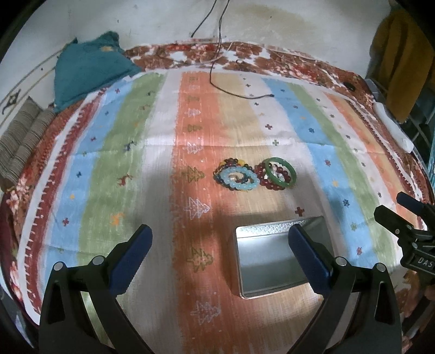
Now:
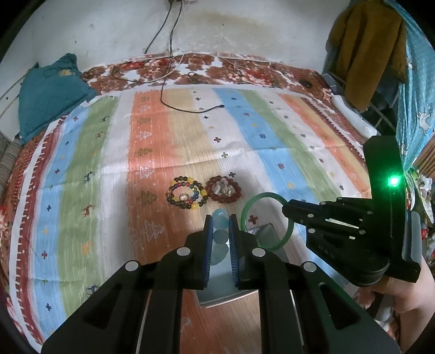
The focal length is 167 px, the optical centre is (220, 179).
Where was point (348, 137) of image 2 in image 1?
[387, 146]
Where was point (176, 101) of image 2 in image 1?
[225, 84]
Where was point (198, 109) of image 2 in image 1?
[248, 95]
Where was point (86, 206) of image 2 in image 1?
[122, 175]
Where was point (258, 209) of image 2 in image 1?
[306, 201]
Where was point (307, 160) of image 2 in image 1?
[351, 161]
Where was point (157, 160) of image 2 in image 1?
[207, 138]
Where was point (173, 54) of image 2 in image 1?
[221, 40]
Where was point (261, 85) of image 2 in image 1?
[308, 82]
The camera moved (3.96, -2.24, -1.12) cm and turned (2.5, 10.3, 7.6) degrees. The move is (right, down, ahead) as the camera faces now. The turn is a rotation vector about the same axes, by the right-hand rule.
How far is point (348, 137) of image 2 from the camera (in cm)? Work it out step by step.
In image 1: (387, 146)
Lens distortion: too large to triangulate
Depth by eye ≈ 64.5 cm
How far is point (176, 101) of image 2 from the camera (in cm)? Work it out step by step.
In image 1: (225, 84)
Lens distortion: too large to triangulate
Depth by eye ≈ 52.3 cm
